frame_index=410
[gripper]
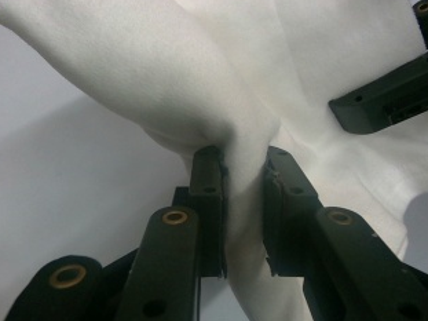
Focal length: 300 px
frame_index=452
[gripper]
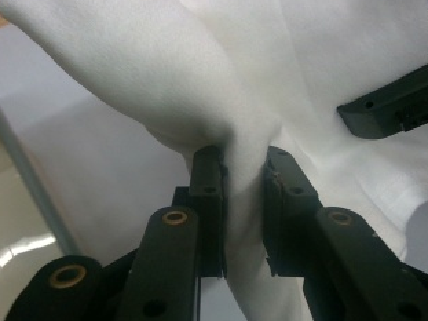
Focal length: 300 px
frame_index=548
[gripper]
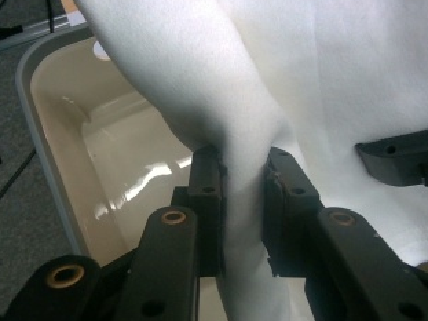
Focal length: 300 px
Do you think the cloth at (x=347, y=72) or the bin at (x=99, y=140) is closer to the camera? The cloth.
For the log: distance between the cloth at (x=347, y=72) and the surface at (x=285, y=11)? 2.7 cm.
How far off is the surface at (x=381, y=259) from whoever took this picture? 5.5 cm.
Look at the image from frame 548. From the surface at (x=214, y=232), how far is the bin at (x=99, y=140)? 23.4 cm.
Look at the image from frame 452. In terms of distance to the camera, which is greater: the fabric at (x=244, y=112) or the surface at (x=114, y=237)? The surface at (x=114, y=237).
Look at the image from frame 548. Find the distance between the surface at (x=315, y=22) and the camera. 9.3 cm.
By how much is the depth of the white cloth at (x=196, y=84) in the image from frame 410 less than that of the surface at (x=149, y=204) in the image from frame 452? 15.8 cm.
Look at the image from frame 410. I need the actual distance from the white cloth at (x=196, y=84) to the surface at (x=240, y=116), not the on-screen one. 1.6 cm.
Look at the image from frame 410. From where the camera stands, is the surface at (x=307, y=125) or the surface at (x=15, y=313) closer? The surface at (x=15, y=313).
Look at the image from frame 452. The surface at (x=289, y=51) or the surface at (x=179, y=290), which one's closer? The surface at (x=179, y=290).
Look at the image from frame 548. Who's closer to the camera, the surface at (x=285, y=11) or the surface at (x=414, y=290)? The surface at (x=414, y=290).
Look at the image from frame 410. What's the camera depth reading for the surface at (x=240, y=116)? 8.9 cm.
